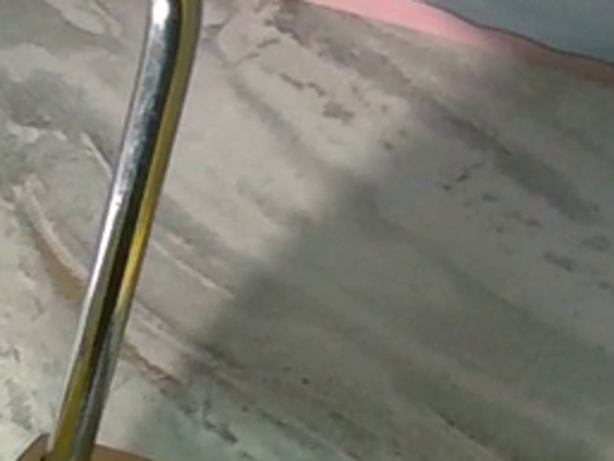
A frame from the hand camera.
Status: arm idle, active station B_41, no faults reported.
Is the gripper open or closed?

Can't tell; no jaws are clearly visible

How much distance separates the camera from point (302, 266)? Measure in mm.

100 millimeters.

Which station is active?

The active station is B_41.

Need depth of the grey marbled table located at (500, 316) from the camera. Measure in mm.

98 millimeters.

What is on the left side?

A shiny, bent metal bar

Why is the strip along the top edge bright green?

The strip along the top edge is pink, not green.

